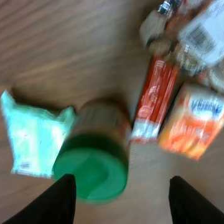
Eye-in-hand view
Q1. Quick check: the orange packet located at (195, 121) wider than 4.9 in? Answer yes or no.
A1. no

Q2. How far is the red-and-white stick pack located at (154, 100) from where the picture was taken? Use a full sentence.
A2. Seen from the camera, the red-and-white stick pack located at (154, 100) lies at a depth of 8.4 in.

